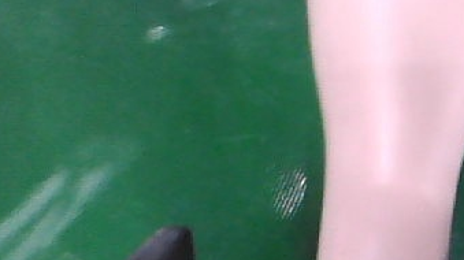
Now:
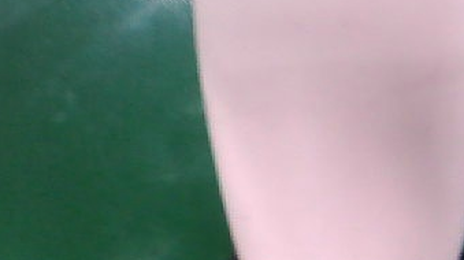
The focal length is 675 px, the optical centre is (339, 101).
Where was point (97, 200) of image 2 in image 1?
[176, 39]
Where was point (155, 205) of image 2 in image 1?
[237, 52]
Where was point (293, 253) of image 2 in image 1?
moved
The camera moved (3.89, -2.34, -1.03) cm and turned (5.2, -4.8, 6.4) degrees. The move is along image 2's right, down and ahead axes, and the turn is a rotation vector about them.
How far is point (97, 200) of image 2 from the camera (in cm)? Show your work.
Same point in image 1: (176, 39)
Lens distortion: small
Corrected for the turn = (176, 39) rotated by (-5.2, 4.8, -6.4) degrees = (233, 116)
Parallax in x = 233 - 97 = 136 px
Pixels from centre = 233 - 339 = -106 px
Depth = (focal length * move right - pixels from centre * move ahead) / parallax = (675 * 3.89 - (-106) * (-1.03)) / 136 = (2625.75 - 109.18) / 136 = 2516.57 / 136 = 18.5 cm
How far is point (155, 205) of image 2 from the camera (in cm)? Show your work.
Same point in image 1: (237, 52)
Lens distortion: small
Corrected for the turn = (237, 52) rotated by (-5.2, 4.8, -6.4) degrees = (293, 122)
Parallax in x = 293 - 155 = 138 px
Pixels from centre = 293 - 339 = -46 px
Depth = (focal length * move right - pixels from centre * move ahead) / parallax = (675 * 3.89 - (-46) * (-1.03)) / 138 = (2625.75 - 47.38) / 138 = 2578.37 / 138 = 18.7 cm
